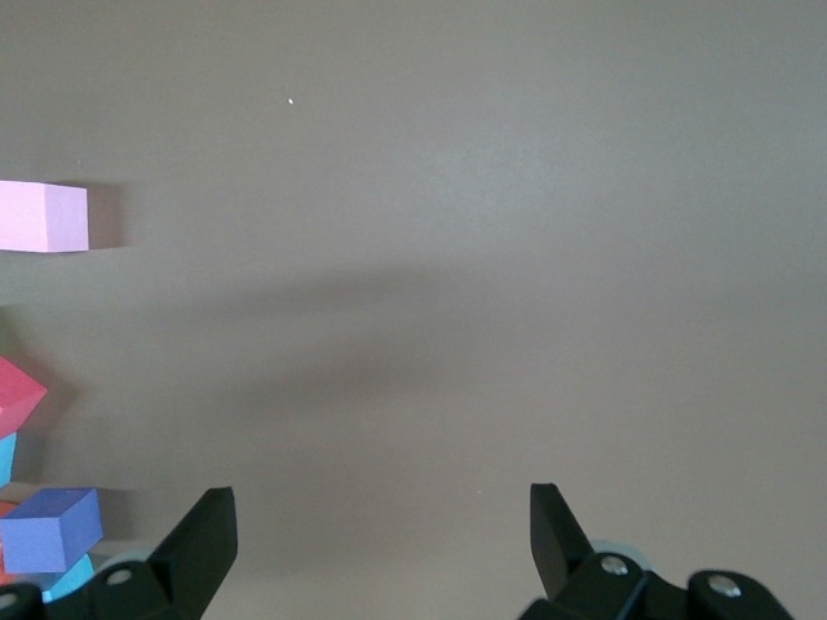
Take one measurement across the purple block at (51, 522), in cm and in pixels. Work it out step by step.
Actual span ≈ 8.4 cm
Edge pixels: (51, 488), (51, 571)
Span in the image = 571 − 488 = 83 px
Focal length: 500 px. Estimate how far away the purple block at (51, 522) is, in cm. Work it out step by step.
Distance from the camera = focal length × actual span / span in the image = 500 × 8.4 / 83 = 50.6 cm
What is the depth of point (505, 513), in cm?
55.6
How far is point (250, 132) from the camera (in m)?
0.492
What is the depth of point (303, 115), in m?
0.490
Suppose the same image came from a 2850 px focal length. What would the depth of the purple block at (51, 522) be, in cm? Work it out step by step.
Distance from the camera = focal length × actual span / span in the image = 2850 × 8.4 / 83 = 288.4 cm
